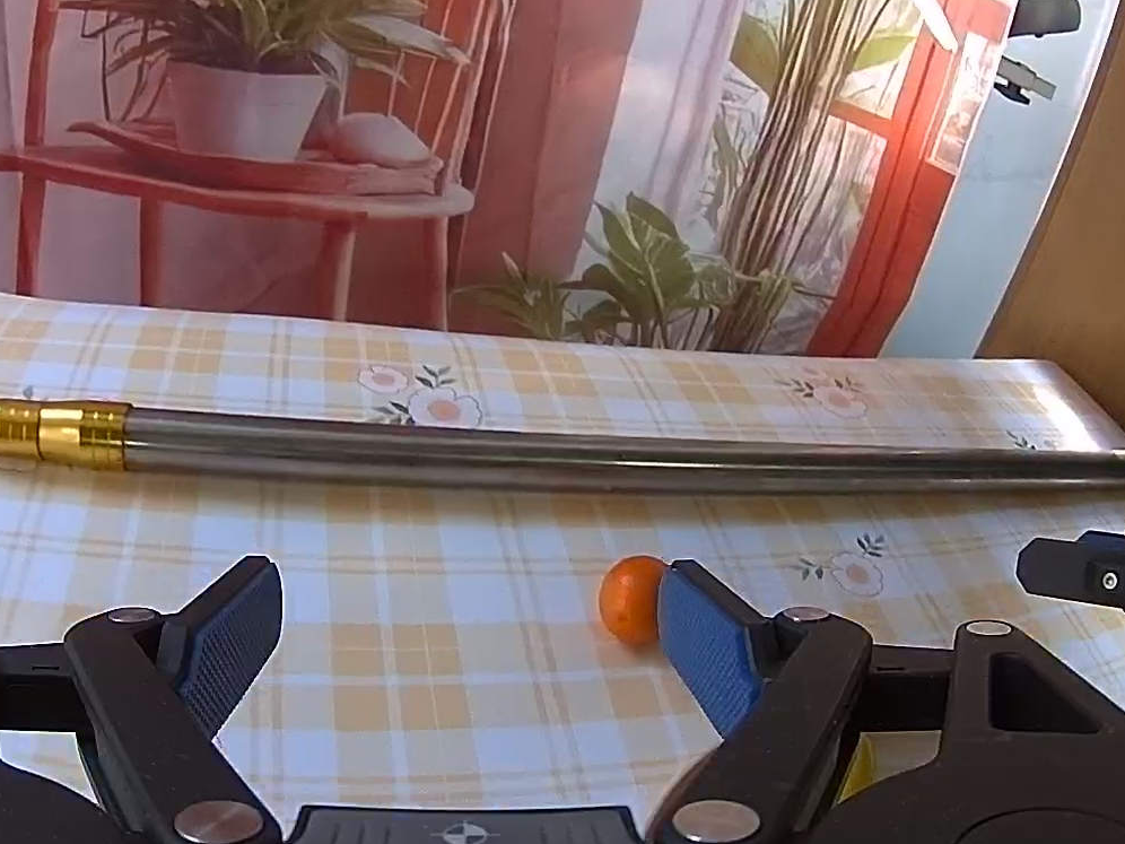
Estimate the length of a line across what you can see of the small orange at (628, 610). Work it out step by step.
True span ≈ 3.6 cm
Edge pixels: (624, 645), (635, 555)
Span in pixels = sqrt((635 - 624)^2 + (645 - 555)^2) = 91 px
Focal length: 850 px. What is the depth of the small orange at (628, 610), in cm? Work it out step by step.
Distance from the camera = focal length * true span / span in pixels = 850 * 3.6 / 91 = 33.6 cm
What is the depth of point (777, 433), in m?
0.475
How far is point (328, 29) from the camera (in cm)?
66.4
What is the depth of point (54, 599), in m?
0.293
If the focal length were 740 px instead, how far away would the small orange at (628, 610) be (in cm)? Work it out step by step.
Distance from the camera = focal length * true span / span in pixels = 740 * 3.6 / 91 = 29.3 cm
